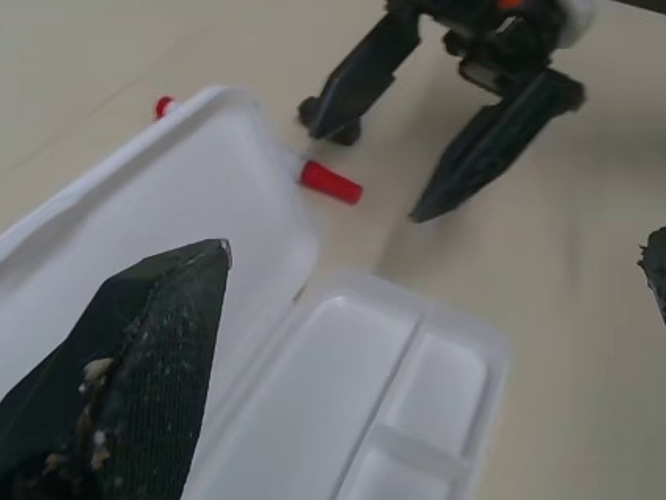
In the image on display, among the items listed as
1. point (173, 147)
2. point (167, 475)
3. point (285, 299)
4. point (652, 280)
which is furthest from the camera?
point (285, 299)

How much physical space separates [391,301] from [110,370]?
21.7cm

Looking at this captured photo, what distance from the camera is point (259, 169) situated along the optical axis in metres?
0.242

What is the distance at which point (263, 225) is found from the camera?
246 millimetres

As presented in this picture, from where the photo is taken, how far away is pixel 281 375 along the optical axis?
24.6cm

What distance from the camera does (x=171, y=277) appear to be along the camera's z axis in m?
0.082

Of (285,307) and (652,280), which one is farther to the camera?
(285,307)

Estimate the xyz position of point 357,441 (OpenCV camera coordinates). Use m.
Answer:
(0.009, 0.068, 0.230)

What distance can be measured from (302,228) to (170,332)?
7.28 inches

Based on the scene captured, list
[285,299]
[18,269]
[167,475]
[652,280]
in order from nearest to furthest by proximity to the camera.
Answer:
1. [167,475]
2. [652,280]
3. [18,269]
4. [285,299]

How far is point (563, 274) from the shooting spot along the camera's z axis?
299 millimetres

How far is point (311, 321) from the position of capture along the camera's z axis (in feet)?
0.870

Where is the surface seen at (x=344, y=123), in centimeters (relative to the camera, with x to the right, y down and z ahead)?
(0.6, -6.5, 32.0)

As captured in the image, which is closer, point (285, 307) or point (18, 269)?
point (18, 269)

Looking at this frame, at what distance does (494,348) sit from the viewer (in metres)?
0.263

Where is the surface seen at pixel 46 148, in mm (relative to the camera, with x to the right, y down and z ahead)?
(-151, -54, 341)

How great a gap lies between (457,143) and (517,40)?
48 mm

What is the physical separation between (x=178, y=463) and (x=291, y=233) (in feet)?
0.594

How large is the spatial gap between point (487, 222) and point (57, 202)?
21.2cm

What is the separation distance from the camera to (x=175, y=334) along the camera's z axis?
8.0cm

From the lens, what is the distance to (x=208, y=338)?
9.5 cm

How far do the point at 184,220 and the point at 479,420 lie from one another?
0.131 m

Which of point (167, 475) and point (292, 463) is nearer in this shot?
point (167, 475)
